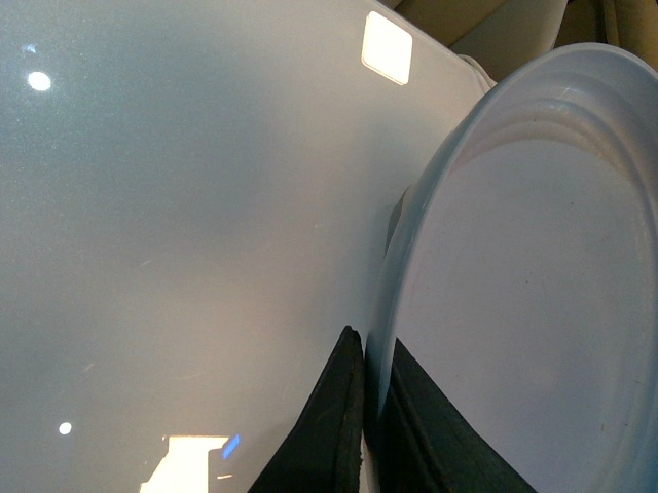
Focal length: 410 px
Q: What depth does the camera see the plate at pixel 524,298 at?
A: 5.6 in
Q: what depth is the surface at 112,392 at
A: 12.6 in
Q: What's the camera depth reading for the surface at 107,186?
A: 13.4 in
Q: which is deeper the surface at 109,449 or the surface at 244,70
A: The surface at 244,70
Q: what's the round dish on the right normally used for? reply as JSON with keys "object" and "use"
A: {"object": "plate", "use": "serving or holding food"}
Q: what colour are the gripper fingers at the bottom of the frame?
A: The gripper fingers are black.
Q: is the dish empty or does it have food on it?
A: empty, no food
